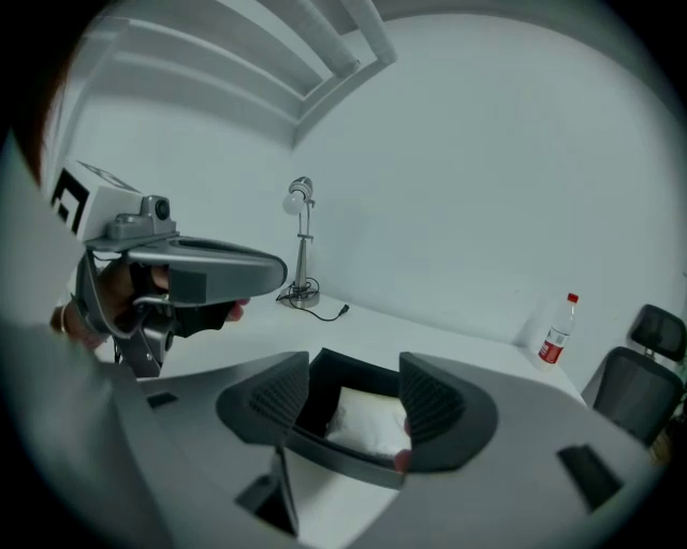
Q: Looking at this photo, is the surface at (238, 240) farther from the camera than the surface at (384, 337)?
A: yes
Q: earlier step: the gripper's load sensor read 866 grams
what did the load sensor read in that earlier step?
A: it read 866 grams.
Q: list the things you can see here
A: there's a desk lamp with a cord, a bottle with a red cap, an office chair, a white table, a dark container with a white item in it, and a hand-held gripper on the left.
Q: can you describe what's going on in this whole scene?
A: a wide fisheye view shows a white table against a pale wall, with a metal desk lamp, a bottle with a red cap and a dark office chair off to the right. gripper jaws fill the bottom of the view around a dark container with something white in it. on the left, a hand is holding another grey gripper device with a black and white marker on it.
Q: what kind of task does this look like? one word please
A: manipulation
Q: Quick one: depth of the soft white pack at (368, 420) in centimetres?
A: Somewhere near 15.6 centimeters.
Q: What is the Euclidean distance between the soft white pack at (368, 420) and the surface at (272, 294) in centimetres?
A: Somewhere around 58.7 centimeters.
